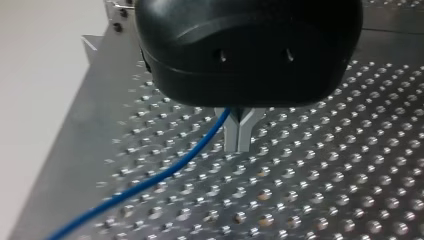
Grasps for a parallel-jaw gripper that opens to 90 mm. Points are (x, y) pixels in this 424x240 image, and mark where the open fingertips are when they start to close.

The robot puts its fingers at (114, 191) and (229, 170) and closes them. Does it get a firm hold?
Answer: No

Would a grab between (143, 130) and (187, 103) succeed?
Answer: No

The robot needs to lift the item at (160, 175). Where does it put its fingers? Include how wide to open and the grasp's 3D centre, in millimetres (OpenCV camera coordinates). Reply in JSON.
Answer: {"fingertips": [[113, 179], [225, 156]], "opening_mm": 88, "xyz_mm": [-34, 30, 239]}

